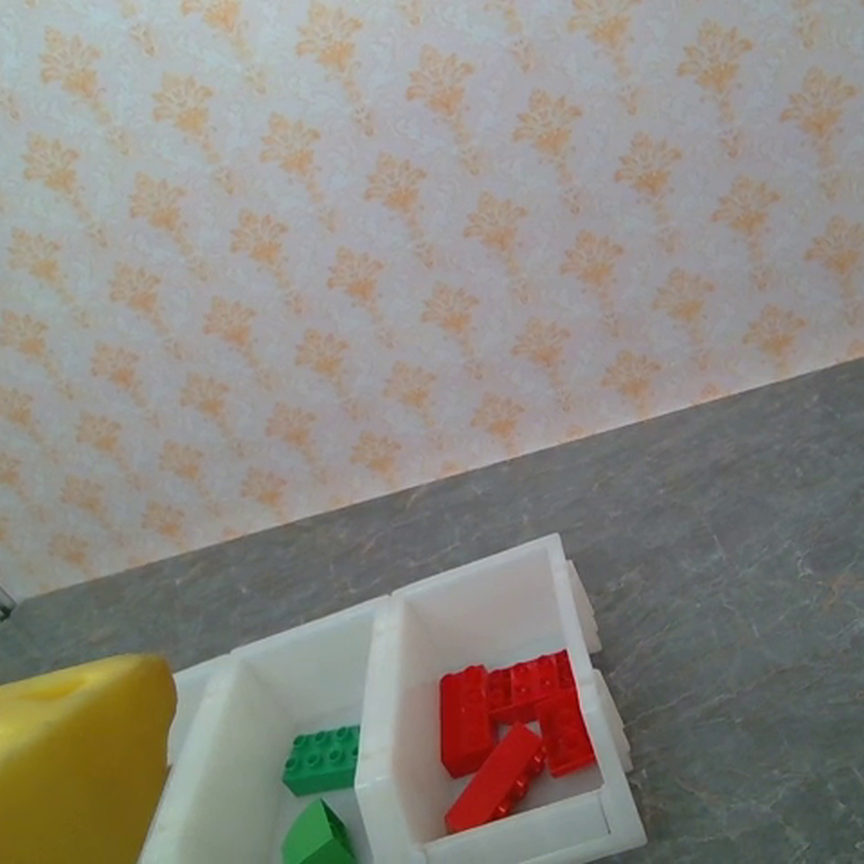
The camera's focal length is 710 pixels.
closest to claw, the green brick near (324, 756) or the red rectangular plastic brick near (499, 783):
the red rectangular plastic brick
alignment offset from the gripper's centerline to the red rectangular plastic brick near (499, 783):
left by 1.7 cm; down by 26.5 cm
